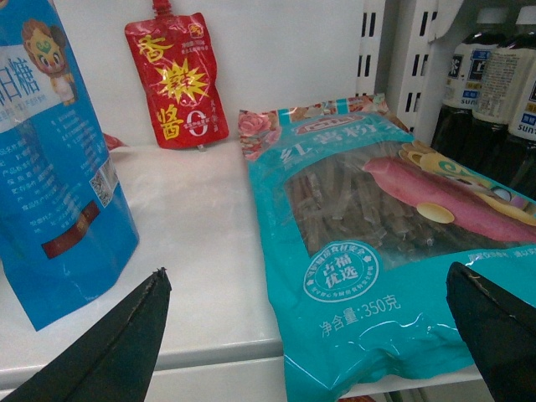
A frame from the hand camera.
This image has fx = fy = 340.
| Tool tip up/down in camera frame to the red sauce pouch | up |
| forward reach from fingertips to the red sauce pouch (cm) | 36.1 |
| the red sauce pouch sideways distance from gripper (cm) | left: 13.1 |
